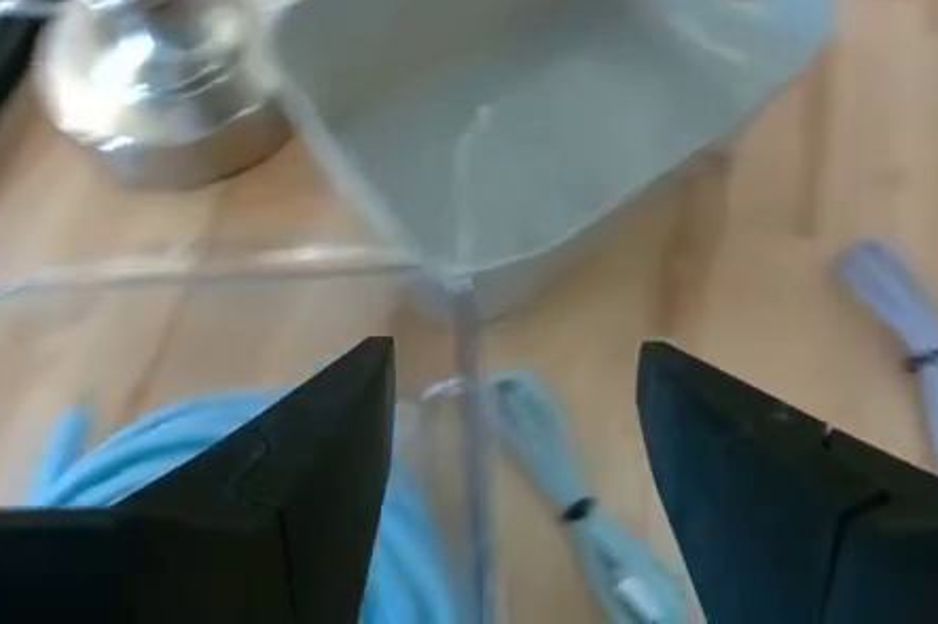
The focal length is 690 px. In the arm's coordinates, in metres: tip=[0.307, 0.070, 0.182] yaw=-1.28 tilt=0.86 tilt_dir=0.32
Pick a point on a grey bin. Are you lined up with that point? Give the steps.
Grey bin: pixel (530, 60)
Going straight down, the gripper lands at: (499, 524)
Offset right in the picture ≈ 0.023 m
Offset up in the picture ≈ 0.220 m
Picture right, in the arm's axes = (cos(yaw), sin(yaw)) = (cos(-1.28), sin(-1.28)) = (0.287, -0.958)
Picture up, in the arm's axes = (-sin(yaw), cos(yaw)) = (0.958, 0.287)
Move = offset right · picture right + offset up · picture up = 0.023 · (0.287, -0.958) + 0.220 · (0.958, 0.287) = (0.217, 0.041) m
New position = tip + move = (0.307, 0.070) + (0.217, 0.041) = (0.524, 0.111) m
Length of the move = √(0.217² + 0.041²) = 0.221 m
Lined up (within 0.02 m)? 0.221 ≥ 0.02, so no
